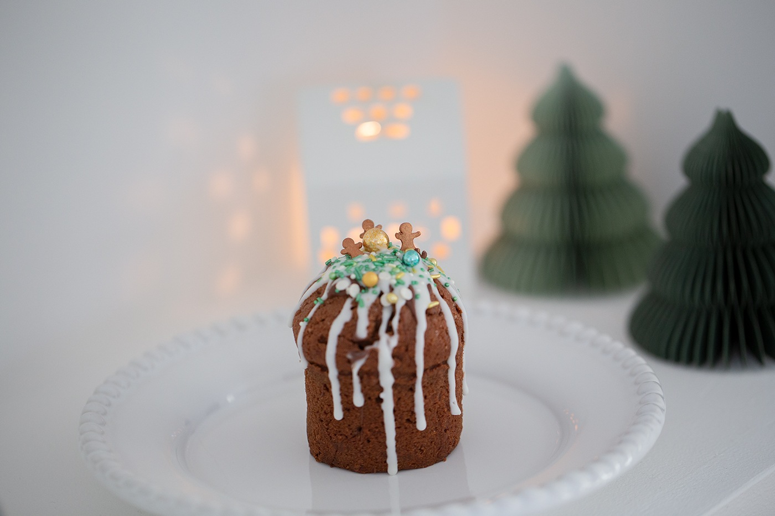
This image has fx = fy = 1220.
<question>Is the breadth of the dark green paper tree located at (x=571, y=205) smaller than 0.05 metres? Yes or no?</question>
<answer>no</answer>
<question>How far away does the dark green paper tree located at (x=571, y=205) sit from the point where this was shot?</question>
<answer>0.794 metres</answer>
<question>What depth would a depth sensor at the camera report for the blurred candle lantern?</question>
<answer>0.757 metres</answer>
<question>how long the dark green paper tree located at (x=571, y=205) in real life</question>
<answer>0.144 metres</answer>
